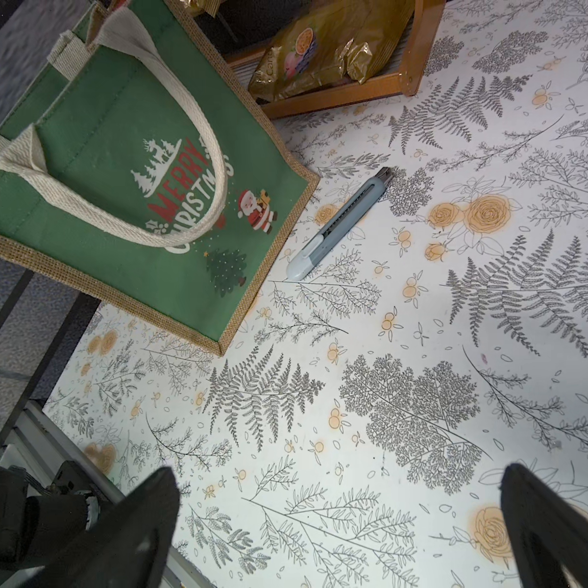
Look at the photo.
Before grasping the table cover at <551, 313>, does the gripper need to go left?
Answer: No.
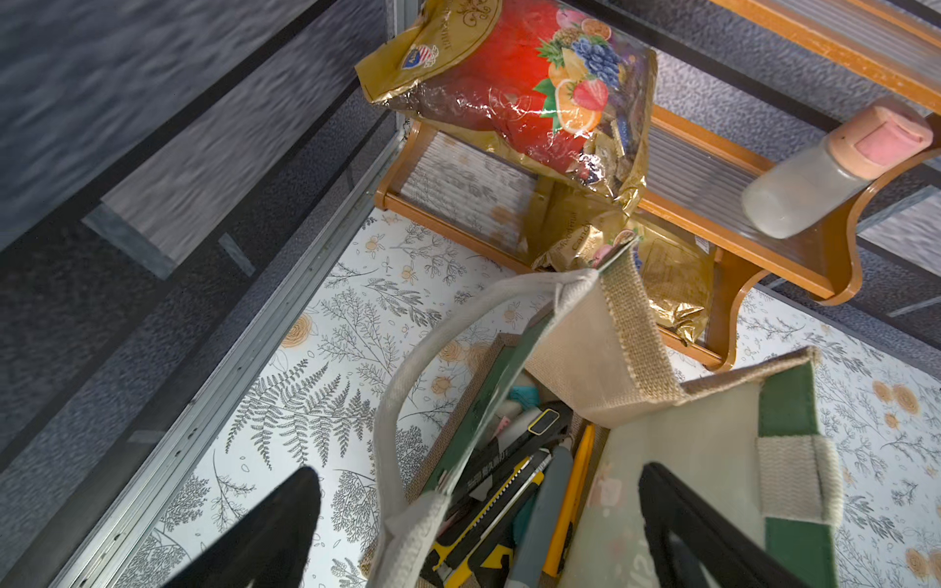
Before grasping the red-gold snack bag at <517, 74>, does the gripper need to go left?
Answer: No.
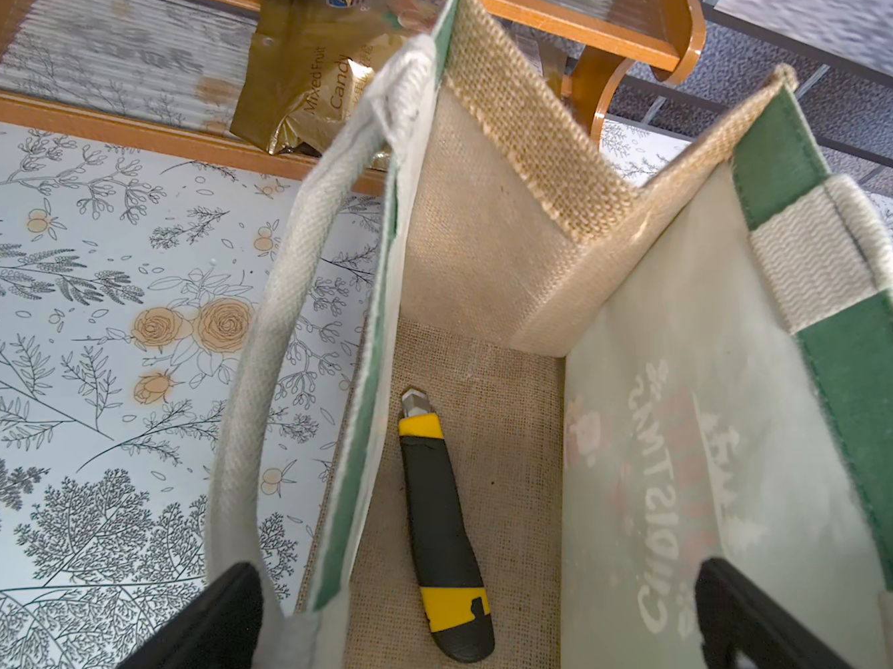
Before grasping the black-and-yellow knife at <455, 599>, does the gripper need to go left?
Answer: Yes.
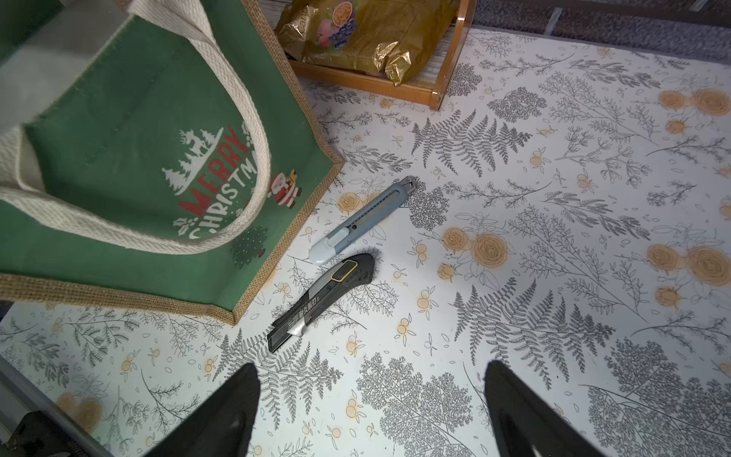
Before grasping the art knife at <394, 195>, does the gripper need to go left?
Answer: No.
